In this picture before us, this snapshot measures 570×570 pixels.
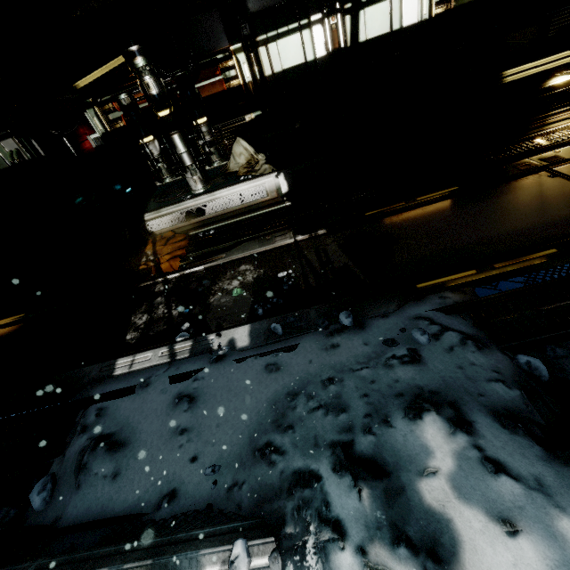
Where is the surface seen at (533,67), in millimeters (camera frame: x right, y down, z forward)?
(4780, -4181, 5473)

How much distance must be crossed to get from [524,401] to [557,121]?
18.7ft

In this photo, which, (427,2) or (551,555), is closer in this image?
(551,555)

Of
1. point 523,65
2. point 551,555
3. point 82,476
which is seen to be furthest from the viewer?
point 523,65

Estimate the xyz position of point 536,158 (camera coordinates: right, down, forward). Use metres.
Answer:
(3.64, -1.84, 4.12)

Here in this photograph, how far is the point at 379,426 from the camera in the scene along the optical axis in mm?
1707

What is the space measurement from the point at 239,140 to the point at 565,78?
20.0 feet

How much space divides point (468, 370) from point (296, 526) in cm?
148

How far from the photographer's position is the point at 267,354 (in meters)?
2.80

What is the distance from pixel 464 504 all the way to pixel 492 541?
0.45 feet

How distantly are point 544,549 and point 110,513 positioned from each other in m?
2.48

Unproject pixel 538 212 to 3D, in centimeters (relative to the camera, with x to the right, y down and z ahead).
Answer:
(295, -85, 332)

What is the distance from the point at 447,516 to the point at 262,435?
4.06 feet

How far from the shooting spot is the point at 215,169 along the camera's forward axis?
6.93 metres

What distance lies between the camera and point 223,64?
235 inches

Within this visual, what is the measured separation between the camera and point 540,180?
3775 mm

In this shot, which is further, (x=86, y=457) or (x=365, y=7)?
(x=365, y=7)

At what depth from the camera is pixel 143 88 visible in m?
4.80

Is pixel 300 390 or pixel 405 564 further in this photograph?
pixel 300 390

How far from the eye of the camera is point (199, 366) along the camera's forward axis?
2.94 metres

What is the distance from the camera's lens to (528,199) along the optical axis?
3537 millimetres

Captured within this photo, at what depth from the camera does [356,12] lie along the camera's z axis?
220 inches

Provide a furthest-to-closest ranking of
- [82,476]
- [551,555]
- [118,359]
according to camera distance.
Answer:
1. [118,359]
2. [82,476]
3. [551,555]
